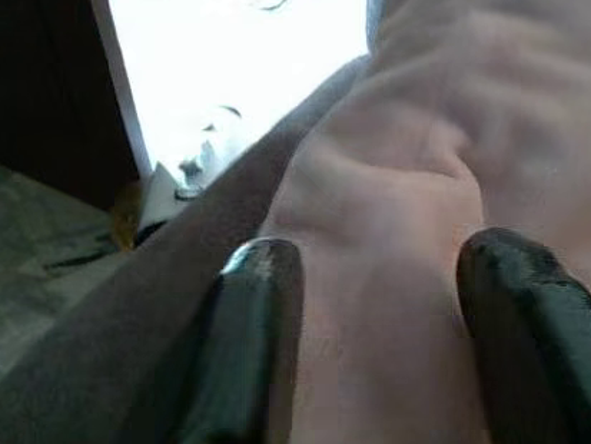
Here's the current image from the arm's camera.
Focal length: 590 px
At what distance from the camera does the spot at <202, 123> appear, in cm? Tell me briefly. Its depth is about 101.7 cm.
Could you figure out which of the spot at <129, 209> and the spot at <358, 189> is farther away? Tell me briefly. The spot at <129, 209> is farther.
What distance is there between the spot at <490, 315> and the spot at <358, 189>, in cm? Tell me briefly. That's roughly 5.5 cm.
